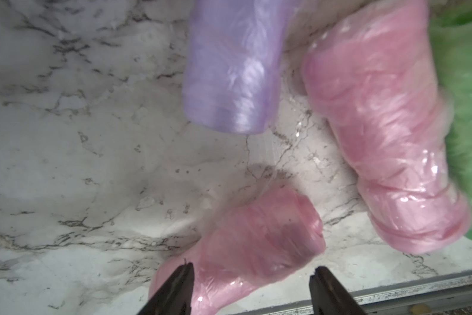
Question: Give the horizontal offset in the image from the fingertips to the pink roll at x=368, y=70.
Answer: 0.039 meters to the right.

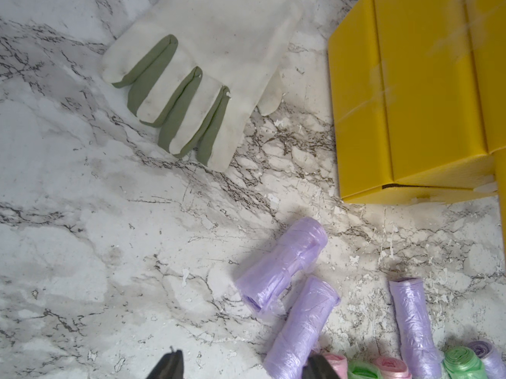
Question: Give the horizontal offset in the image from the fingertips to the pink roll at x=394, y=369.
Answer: 0.165 meters to the right.

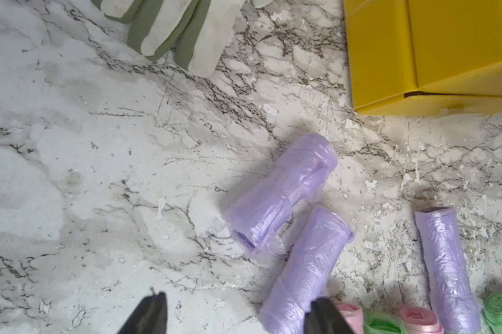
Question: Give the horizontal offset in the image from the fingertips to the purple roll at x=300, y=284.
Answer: 0.051 meters to the right.

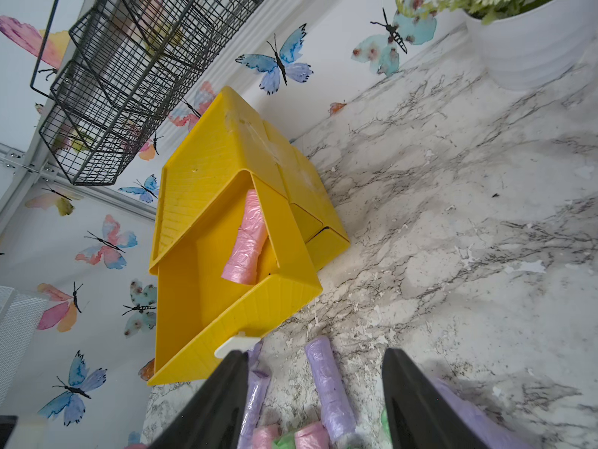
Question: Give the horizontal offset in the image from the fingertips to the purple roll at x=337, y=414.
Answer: 0.034 meters to the right.

